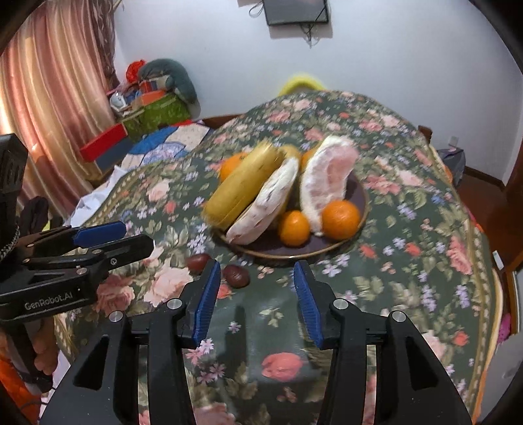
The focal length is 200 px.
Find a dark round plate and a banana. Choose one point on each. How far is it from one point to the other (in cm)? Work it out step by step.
Dark round plate: pixel (267, 247), depth ≈ 19.8 cm
Banana: pixel (240, 188), depth ≈ 19.8 cm
Offset across the image ≈ 6.4 cm
Depth offset = 19.8 − 19.8 = 0.0 cm
Total distance = √(offset across the image² + depth offset²) = √(6.4² + 0.0²) = 6.4 cm
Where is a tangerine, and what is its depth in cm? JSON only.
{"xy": [340, 216], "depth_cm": 16.8}
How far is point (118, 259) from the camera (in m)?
0.115
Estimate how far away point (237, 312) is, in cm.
16.0
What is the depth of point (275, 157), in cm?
19.8
